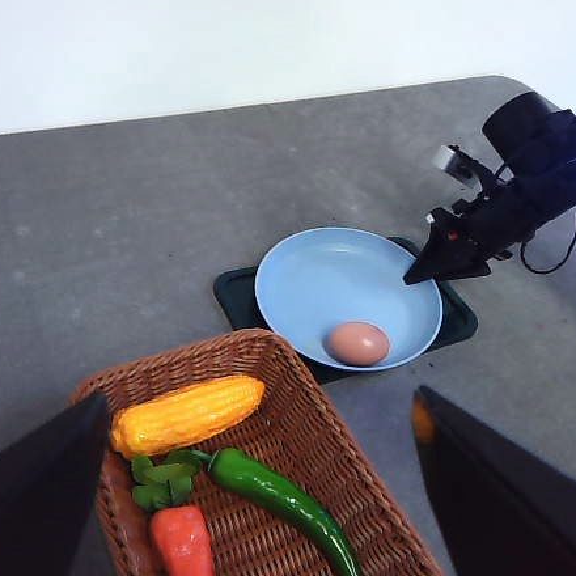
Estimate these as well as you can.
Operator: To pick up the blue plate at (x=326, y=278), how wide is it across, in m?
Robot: roughly 0.204 m
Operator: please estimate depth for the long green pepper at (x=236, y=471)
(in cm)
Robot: roughly 46.1 cm
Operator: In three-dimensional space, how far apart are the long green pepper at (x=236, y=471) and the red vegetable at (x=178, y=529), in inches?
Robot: roughly 2.5 in
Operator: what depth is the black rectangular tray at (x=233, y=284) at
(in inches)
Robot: roughly 26.2 in
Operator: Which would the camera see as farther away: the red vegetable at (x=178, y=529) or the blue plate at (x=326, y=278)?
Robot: the blue plate
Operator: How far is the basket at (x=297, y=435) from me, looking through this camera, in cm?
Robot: roughly 50.8 cm
